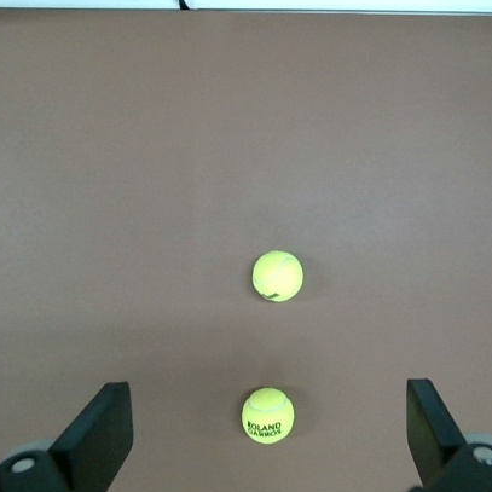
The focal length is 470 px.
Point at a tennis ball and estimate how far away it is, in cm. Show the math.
Pixel: (268, 412)
Opposite edges: (242, 415), (293, 415)
Apparent size = 293 - 242 = 51 px
Physical size: about 6.6 cm
Depth = focal length * physical size / apparent size = 470 * 6.6 / 51 = 60.8 cm
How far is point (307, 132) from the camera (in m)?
0.68
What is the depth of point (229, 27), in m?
0.69
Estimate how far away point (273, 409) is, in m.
0.60
